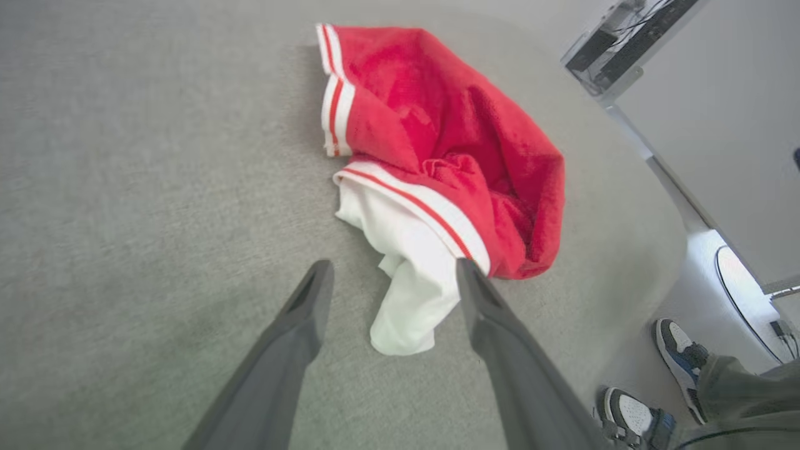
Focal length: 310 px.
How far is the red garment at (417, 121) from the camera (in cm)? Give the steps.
Physical size ≈ 20.3 cm
Edge pixels: (320, 49), (560, 229)
Size in pixels = √((560 - 320)² + (229 - 49)²) = 300 px
Depth = focal length × physical size / size in pixels = 310 × 20.3 / 300 = 21.0 cm
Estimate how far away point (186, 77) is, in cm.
19.9
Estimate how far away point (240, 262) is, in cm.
15.5
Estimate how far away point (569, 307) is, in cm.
24.5
